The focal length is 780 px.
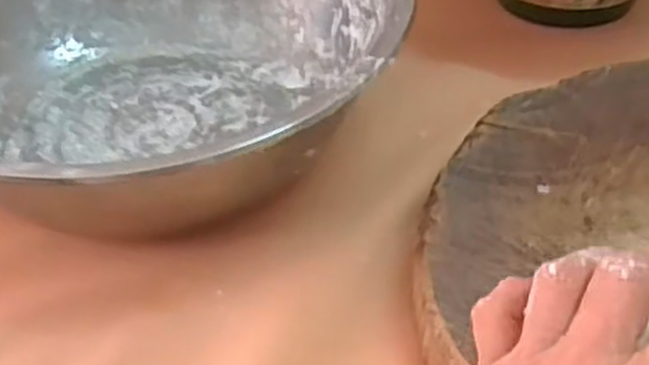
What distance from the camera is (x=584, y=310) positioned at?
0.926ft

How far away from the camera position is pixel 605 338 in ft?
0.893

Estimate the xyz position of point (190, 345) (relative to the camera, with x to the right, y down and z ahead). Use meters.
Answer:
(-0.072, 0.088, 0.410)

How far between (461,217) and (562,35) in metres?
0.319

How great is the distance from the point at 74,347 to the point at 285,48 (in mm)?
304

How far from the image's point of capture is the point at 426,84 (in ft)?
1.908

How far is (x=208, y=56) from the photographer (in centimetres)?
63.2

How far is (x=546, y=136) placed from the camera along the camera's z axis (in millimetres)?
483

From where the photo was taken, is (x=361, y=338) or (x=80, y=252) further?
(x=80, y=252)

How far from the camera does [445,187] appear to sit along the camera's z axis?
0.452 m

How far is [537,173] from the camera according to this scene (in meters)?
0.458

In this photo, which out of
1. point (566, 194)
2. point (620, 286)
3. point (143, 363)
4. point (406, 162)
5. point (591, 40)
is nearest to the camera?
point (620, 286)

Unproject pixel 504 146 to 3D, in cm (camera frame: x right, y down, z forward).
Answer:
(10.2, -2.0, 47.7)

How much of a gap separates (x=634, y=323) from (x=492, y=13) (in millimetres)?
461

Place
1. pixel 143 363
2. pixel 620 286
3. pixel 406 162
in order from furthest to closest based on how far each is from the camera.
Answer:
pixel 406 162 → pixel 143 363 → pixel 620 286

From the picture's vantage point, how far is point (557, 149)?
18.69 inches

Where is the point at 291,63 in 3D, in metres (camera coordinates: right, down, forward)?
(-0.027, -0.091, 0.612)

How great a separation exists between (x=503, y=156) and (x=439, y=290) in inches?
4.46

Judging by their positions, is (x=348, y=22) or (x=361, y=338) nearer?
(x=361, y=338)

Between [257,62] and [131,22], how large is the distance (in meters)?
0.118

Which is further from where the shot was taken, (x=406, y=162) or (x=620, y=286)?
(x=406, y=162)

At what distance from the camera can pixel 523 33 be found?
0.698m

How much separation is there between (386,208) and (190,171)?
140mm
